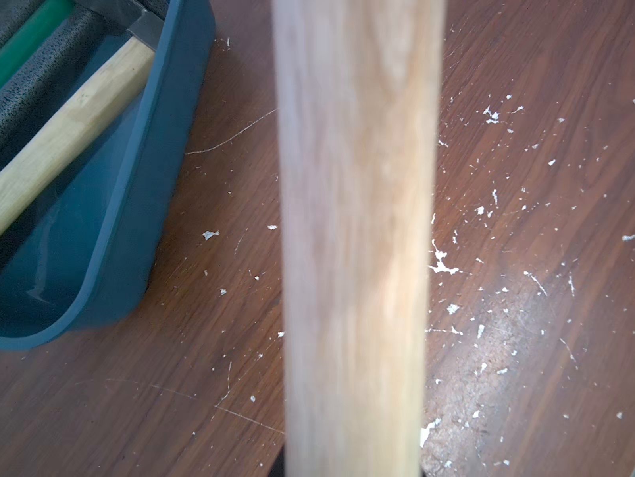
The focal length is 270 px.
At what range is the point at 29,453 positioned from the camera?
239 mm

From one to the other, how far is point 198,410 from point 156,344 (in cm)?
6.6

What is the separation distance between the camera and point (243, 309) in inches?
9.45

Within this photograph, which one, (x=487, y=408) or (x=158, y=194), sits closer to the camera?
(x=487, y=408)

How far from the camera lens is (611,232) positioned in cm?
21.1

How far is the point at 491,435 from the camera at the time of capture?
18.7 cm

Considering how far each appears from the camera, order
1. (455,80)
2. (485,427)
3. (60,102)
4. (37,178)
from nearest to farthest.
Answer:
(485,427), (37,178), (455,80), (60,102)

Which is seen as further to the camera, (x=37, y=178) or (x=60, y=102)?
(x=60, y=102)

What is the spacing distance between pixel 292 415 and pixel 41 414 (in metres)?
0.318

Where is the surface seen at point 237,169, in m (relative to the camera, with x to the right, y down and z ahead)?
(-0.076, -0.061, 0.275)

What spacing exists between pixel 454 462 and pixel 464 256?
0.152 meters

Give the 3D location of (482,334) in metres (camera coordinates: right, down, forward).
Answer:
(0.138, 0.074, 0.206)

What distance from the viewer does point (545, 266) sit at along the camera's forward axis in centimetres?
21.2

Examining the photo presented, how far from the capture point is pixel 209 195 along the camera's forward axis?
27.3 cm

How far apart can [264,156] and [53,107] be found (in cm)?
21.6

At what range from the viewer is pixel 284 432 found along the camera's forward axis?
20.9 cm

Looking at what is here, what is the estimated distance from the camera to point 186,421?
225mm

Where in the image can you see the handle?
[355,247]
